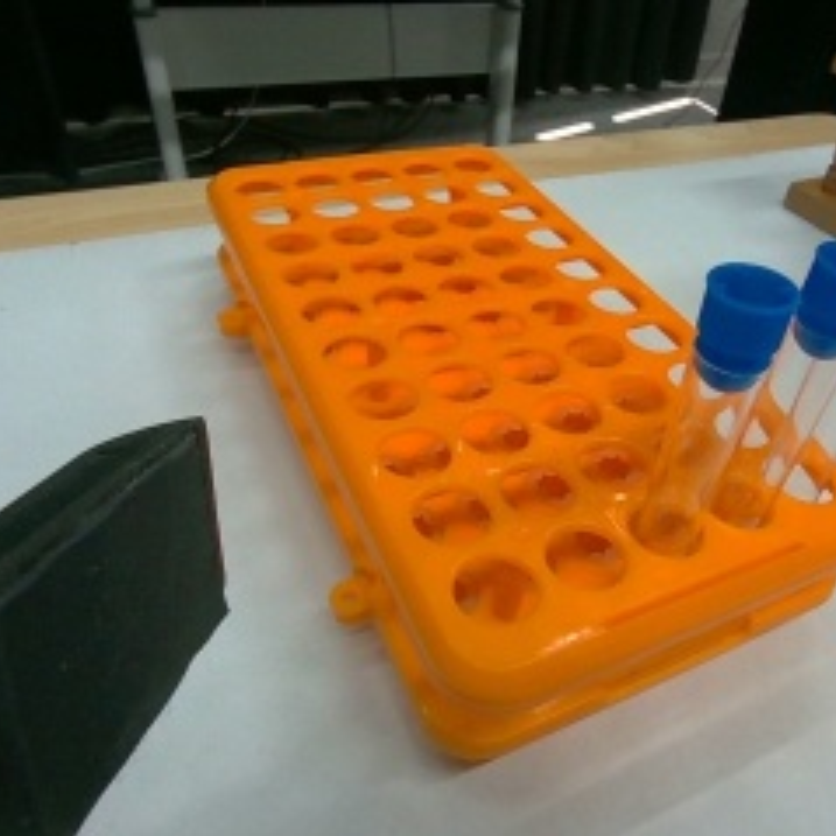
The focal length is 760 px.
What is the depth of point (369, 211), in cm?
28.6
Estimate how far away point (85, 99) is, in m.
1.840
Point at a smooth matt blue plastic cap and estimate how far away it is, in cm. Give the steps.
Location: (750, 299)
Edges: (732, 388), (757, 268)
Apparent size = √((757 - 732)² + (388 - 268)²) = 123 px
Physical size ≈ 2.2 cm
Depth = focal length × physical size / apparent size = 760 × 2.2 / 123 = 13.6 cm
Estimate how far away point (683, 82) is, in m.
2.570
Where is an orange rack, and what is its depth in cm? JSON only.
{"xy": [473, 351], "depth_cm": 22.5}
